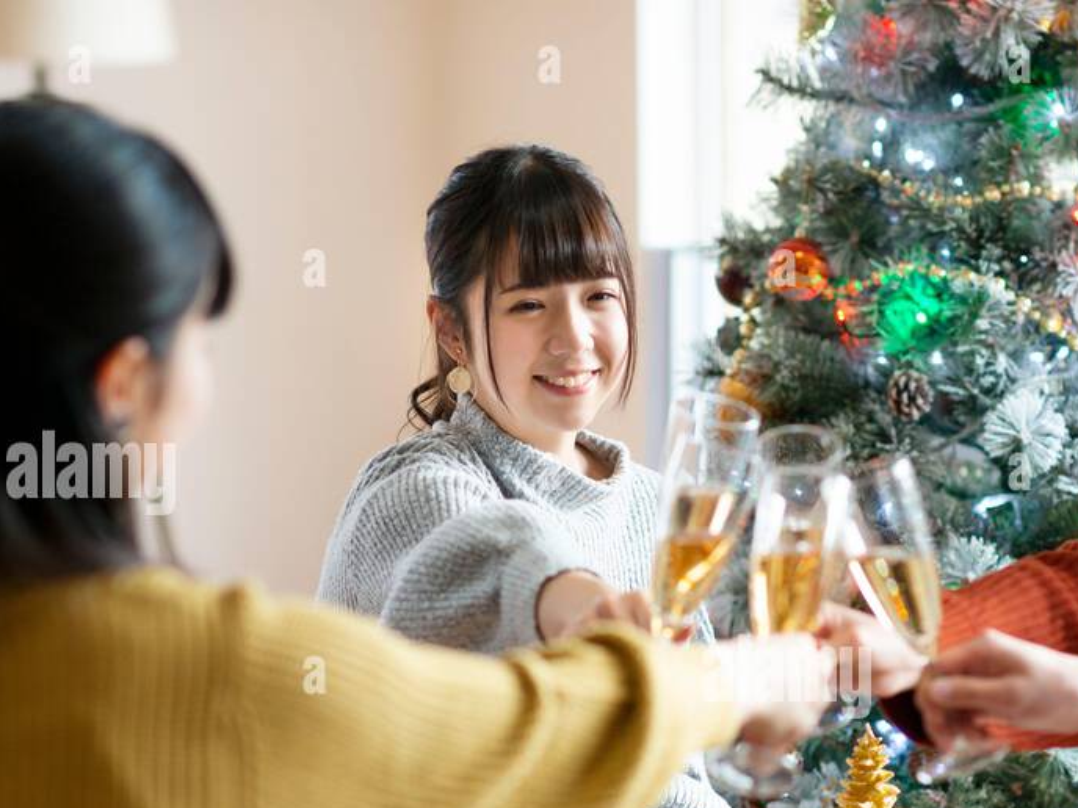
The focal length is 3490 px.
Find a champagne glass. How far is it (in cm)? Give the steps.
Pixel: (792, 569)
Opposite edges: (759, 797), (812, 426)
Span in pixels = sqrt((812 - 759)^2 + (797 - 426)^2) = 375 px
Actual span: about 25.4 cm
Distance from the camera = focal length * actual span / span in pixels = 3490 * 25.4 / 375 = 236.4 cm
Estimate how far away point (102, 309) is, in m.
1.997
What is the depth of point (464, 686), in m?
2.047
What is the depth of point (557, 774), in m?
2.094
